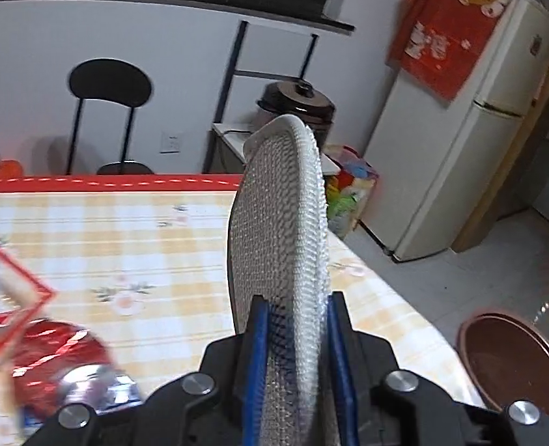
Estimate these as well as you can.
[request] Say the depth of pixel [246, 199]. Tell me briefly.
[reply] About 0.14 m from the camera.
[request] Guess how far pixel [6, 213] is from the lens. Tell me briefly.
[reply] Depth: 0.48 m.
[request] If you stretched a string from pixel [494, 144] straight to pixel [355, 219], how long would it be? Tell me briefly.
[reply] About 0.77 m.
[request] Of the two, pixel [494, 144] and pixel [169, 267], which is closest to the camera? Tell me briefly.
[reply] Pixel [169, 267] sits closer.
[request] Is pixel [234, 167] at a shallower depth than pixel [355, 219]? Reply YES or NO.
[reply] YES
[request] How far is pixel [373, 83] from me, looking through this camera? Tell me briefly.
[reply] 1.90 m from the camera.
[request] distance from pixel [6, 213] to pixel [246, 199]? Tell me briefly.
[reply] 0.50 m or so.
